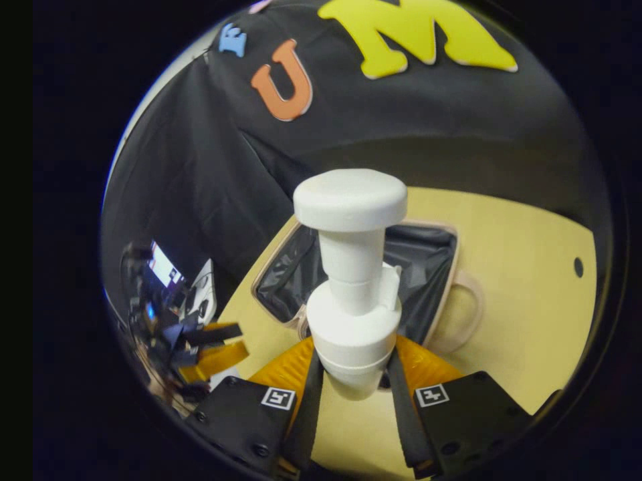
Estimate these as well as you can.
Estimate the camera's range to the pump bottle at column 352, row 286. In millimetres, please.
80 mm
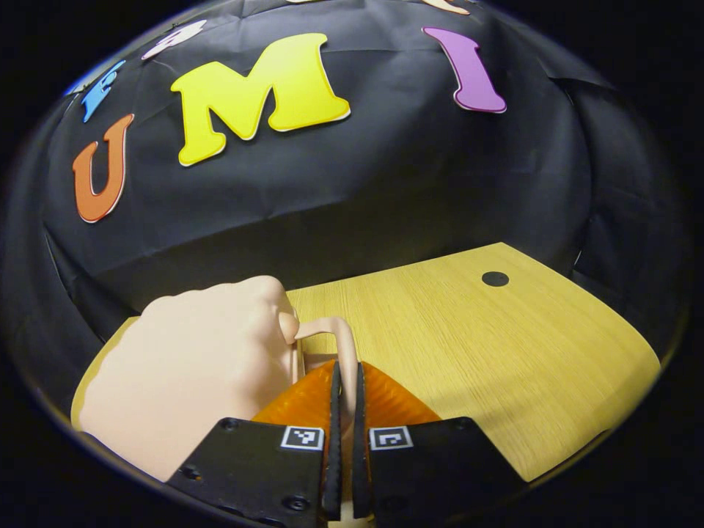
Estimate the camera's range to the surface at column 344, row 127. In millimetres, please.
328 mm
